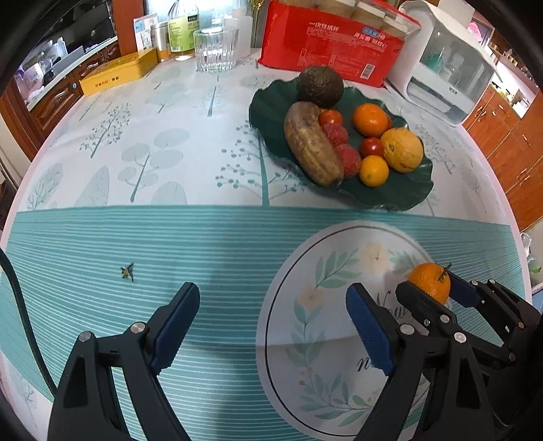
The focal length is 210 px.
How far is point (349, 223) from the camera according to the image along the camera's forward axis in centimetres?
18.0

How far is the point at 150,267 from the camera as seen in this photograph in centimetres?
14.3

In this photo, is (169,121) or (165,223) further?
(169,121)

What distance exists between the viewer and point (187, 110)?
0.231 metres

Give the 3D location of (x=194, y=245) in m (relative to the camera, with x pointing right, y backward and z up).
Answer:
(-0.059, -0.156, -0.012)

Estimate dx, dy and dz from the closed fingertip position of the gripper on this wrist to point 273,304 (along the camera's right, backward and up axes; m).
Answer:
(0.002, -0.013, -0.019)

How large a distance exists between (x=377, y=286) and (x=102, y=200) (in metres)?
0.276

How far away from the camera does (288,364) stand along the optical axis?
12.6cm

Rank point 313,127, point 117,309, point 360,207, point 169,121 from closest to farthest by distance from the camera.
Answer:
point 117,309 → point 313,127 → point 360,207 → point 169,121

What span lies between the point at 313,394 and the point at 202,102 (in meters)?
0.348

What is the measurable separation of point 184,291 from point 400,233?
198mm

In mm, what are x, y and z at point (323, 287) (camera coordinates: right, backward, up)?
(41, -153, -44)

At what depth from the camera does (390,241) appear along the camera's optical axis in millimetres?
178

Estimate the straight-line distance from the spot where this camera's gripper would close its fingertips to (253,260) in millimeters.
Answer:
31

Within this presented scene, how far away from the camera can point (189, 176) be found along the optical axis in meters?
0.183

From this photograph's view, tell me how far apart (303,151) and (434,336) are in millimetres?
166

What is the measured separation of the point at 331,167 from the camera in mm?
147

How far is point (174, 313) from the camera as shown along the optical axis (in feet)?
0.269

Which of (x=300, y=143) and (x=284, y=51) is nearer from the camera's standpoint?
(x=300, y=143)

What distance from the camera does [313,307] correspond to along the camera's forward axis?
0.146 metres

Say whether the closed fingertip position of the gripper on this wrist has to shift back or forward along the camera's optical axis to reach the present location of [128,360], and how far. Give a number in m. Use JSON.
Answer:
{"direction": "back", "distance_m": 0.081}

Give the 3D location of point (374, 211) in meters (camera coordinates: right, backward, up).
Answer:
(0.104, -0.190, 0.018)

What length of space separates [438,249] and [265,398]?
230mm

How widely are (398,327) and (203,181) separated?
184 millimetres

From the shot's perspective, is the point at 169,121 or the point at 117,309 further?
the point at 169,121

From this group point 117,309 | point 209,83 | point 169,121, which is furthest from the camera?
point 209,83

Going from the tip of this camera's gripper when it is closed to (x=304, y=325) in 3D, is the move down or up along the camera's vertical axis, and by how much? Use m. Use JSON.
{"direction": "down", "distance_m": 0.035}
